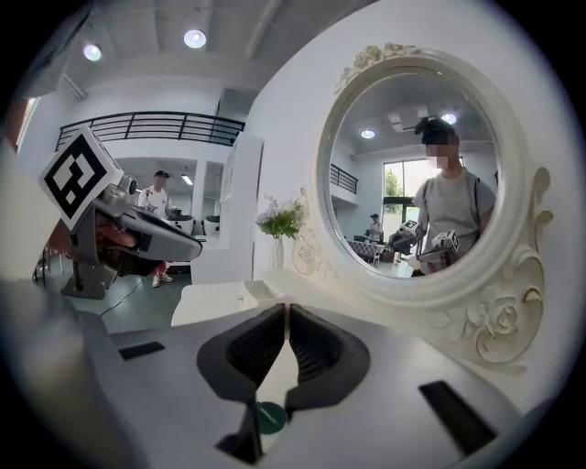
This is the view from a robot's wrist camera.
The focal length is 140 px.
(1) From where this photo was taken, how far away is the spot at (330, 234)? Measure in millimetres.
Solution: About 382 millimetres
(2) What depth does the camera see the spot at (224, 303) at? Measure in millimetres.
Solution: About 407 millimetres
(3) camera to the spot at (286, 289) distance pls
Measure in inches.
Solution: About 15.4 inches
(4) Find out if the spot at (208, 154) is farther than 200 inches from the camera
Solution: Nope
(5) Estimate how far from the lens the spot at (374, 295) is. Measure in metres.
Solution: About 0.254 metres
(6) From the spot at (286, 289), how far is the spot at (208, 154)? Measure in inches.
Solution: About 133.4 inches
